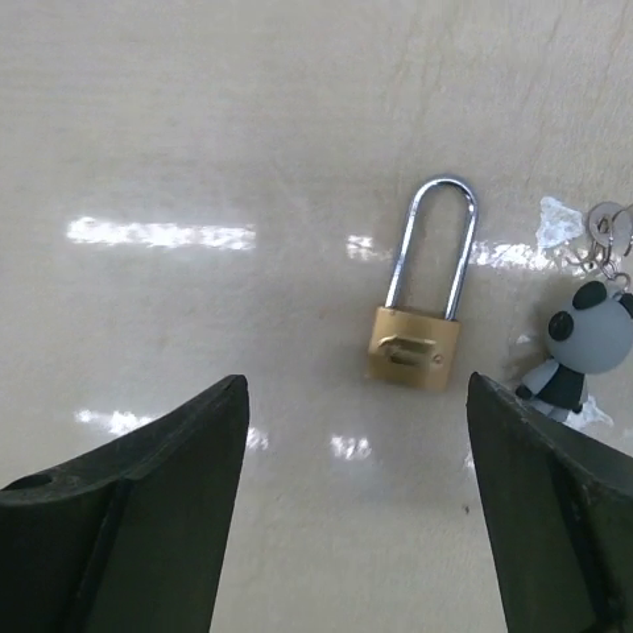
For the lock, is its width over 0.054 meters?
Options: No | Yes
Answer: No
The lock length?
Options: 0.290 meters | 0.074 meters | 0.037 meters | 0.146 meters
Answer: 0.074 meters
For this image, determine the depth of the lock.
Options: 0.180 meters | 0.270 meters | 0.121 meters
Answer: 0.180 meters
